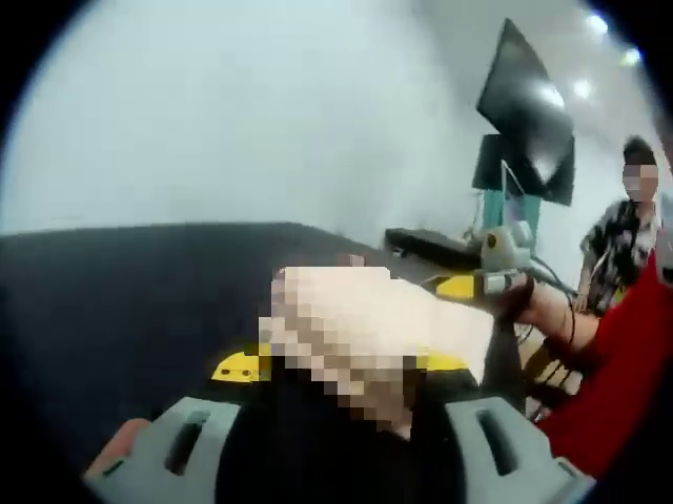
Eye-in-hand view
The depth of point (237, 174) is 53.3 centimeters.
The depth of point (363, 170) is 93.4 centimeters.
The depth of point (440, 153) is 156.6 centimeters.
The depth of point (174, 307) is 16.6 centimeters.
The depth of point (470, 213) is 207.0 centimeters.
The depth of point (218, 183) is 50.0 centimeters.
